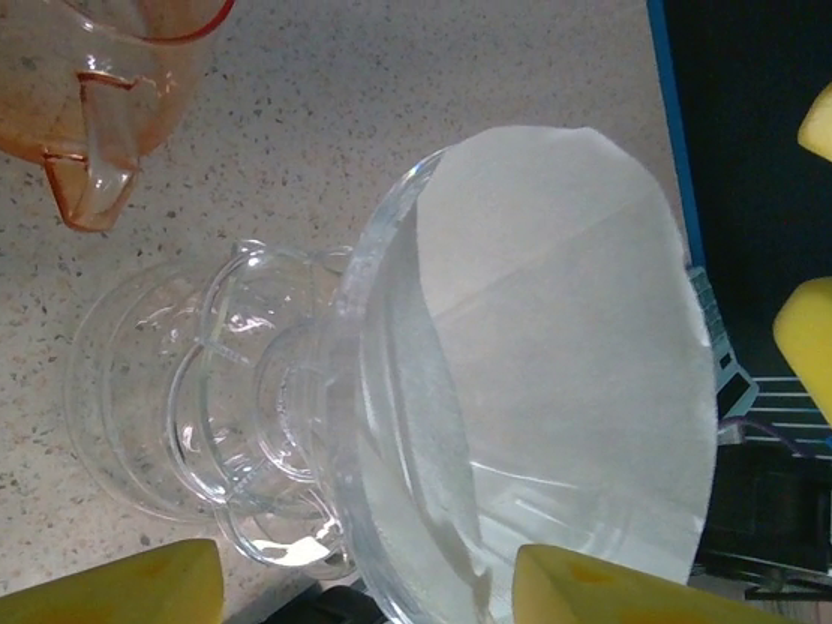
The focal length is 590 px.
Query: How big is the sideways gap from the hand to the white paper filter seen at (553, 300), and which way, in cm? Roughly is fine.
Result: right by 4
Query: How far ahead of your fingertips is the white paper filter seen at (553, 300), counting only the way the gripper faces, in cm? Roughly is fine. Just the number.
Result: 6
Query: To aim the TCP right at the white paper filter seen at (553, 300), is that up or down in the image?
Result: up
